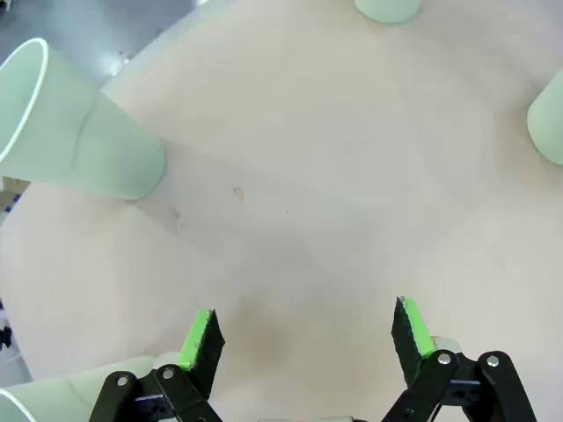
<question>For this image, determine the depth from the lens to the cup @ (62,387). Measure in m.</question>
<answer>0.143 m</answer>
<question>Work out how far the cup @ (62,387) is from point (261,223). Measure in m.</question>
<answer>0.192 m</answer>
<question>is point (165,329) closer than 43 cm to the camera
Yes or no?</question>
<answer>Yes</answer>
